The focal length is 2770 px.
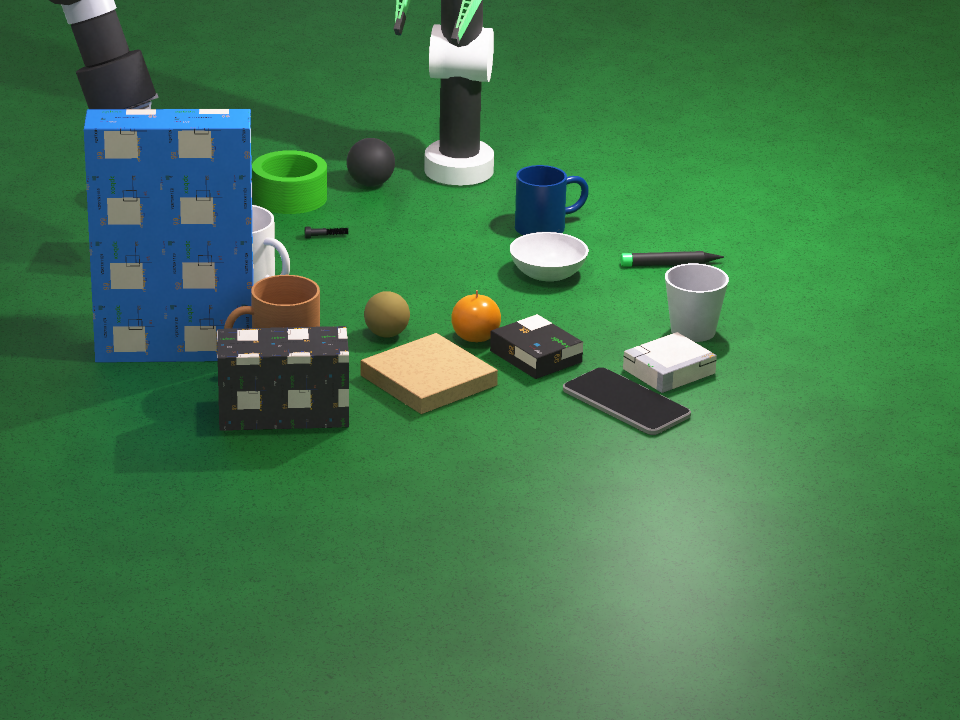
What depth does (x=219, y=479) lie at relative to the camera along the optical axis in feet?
10.25

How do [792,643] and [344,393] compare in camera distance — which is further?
[344,393]

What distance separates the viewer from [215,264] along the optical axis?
10.841 feet

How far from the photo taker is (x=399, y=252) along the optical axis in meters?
3.64

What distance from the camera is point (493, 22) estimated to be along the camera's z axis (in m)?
4.36

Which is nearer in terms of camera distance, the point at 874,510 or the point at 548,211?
the point at 874,510

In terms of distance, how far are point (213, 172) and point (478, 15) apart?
623mm

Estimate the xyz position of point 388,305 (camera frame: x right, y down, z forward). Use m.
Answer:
(-0.112, -0.067, 3.398)

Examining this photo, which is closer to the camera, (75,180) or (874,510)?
(874,510)

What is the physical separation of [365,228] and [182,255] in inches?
17.93

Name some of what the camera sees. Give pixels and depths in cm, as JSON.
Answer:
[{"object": "mug", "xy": [544, 199], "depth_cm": 365.9}]

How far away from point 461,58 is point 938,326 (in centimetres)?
74.8

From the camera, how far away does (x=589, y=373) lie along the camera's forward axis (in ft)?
10.98

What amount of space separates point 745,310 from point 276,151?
28.02 inches

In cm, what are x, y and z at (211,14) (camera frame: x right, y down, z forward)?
(-42.3, -54.4, 436.5)

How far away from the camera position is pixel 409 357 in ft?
10.96

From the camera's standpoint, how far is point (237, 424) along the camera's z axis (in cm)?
321.9

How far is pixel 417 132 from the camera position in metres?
3.98
